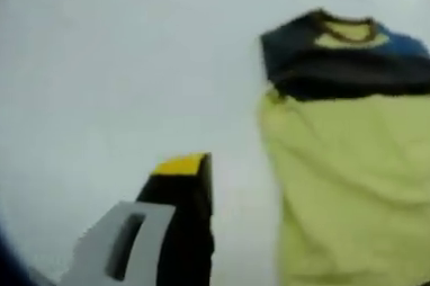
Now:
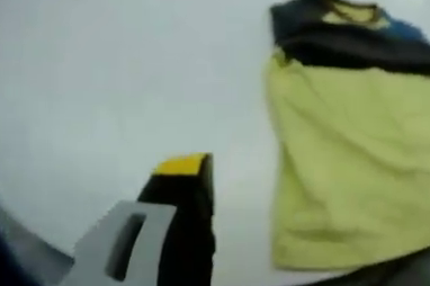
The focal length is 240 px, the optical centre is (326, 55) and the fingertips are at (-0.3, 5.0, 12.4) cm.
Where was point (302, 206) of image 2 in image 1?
[305, 253]
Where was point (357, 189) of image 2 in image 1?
[360, 230]
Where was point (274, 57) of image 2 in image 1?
[267, 95]
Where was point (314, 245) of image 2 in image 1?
out of view
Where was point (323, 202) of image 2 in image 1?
[327, 246]
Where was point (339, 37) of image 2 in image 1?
[335, 65]
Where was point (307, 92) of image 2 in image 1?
[305, 132]
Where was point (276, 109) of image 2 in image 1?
[272, 153]
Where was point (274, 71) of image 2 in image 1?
[267, 110]
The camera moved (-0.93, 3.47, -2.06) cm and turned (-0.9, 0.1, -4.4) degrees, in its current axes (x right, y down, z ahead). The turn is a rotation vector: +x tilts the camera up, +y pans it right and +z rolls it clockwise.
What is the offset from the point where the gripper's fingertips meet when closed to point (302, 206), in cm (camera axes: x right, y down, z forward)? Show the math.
Match in image 1: (305, 253)
Lens distortion: too large to triangulate
Depth ~ 17.2 cm
Right of the camera ~ -2.1 cm
Down from the camera ~ 12.7 cm
Offset = (right, down, depth) - fingertips = (-2.1, 12.7, 17.2) - (-0.3, 5.0, 12.4) = (-1.8, 7.7, 4.8) cm
Would the fingertips close on that exact spot? no
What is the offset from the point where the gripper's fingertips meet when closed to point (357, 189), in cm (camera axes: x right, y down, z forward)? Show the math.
Match in image 1: (360, 230)
Lens distortion: too large to triangulate
Depth ~ 19.8 cm
Right of the camera ~ 2.8 cm
Down from the camera ~ 12.5 cm
Offset = (right, down, depth) - fingertips = (2.8, 12.5, 19.8) - (-0.3, 5.0, 12.4) = (3.1, 7.5, 7.4) cm
Would the fingertips close on that exact spot? no
